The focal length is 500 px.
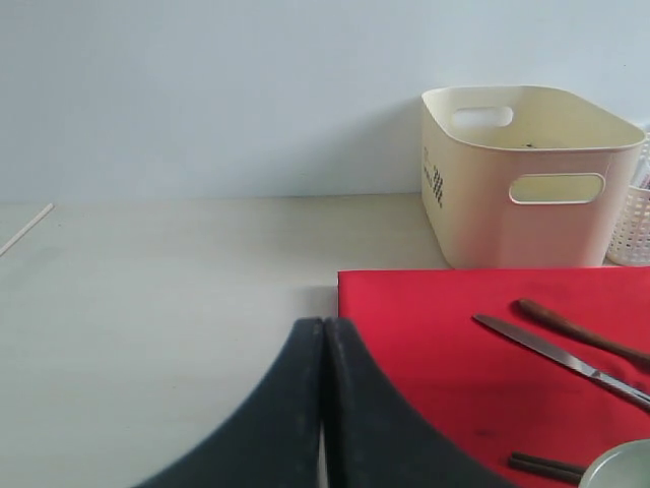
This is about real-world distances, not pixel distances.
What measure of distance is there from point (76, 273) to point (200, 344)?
186 millimetres

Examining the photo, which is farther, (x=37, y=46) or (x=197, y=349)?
(x=37, y=46)

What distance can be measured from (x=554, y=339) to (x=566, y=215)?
10.1 centimetres

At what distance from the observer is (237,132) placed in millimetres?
606

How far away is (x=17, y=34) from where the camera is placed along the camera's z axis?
0.554m

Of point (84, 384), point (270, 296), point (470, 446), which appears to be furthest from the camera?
point (270, 296)

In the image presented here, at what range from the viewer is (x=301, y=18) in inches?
21.48

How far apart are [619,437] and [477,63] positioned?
1.349 ft

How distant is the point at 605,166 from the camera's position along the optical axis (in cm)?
37.7

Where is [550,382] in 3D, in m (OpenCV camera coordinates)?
(0.150, 0.106, 0.332)

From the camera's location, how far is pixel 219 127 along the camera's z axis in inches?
23.73

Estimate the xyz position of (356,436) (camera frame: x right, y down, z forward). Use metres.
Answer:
(0.005, 0.030, 0.070)

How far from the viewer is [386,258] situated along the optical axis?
1.629 feet

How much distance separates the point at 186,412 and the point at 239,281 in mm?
156

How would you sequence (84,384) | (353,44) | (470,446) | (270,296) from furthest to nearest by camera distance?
(353,44) > (270,296) > (84,384) > (470,446)

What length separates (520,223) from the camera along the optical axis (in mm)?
408

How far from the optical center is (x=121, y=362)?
0.383 meters

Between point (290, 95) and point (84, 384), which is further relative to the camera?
point (290, 95)

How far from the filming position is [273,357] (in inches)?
14.93

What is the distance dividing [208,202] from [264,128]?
0.122m

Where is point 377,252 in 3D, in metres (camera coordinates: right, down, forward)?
(0.055, 0.032, 0.507)

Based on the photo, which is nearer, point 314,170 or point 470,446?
point 470,446

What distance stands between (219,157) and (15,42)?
0.821 ft
